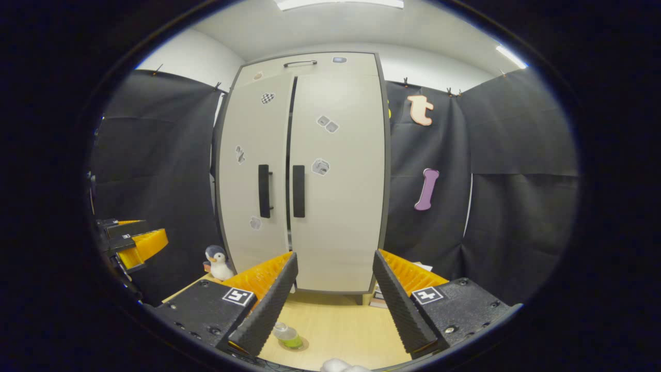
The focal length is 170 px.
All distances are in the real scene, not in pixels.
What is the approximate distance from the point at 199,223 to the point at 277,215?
0.967 m

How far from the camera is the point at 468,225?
83.4cm

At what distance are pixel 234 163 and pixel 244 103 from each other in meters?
0.230

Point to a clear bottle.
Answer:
[295,344]

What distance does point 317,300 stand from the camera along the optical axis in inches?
20.79

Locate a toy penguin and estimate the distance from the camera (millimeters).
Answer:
(218, 262), 563 millimeters

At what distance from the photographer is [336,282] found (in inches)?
17.67

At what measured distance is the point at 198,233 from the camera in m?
0.880

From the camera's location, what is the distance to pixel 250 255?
46.2 cm

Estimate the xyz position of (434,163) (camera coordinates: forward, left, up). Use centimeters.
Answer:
(89.9, -65.8, 19.5)

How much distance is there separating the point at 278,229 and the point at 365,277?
1.046 feet

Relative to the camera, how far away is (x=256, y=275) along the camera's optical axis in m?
0.096

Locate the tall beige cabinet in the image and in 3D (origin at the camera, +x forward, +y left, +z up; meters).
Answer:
(310, 170), at (0.404, 0.053, 0.054)

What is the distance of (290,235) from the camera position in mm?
445

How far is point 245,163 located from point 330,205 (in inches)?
10.88

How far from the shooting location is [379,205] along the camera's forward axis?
420 mm

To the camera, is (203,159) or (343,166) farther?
(203,159)

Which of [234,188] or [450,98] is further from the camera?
[450,98]

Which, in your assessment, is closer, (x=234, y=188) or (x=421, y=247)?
(x=234, y=188)

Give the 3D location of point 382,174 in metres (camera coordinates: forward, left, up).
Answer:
(0.411, -0.131, 0.045)
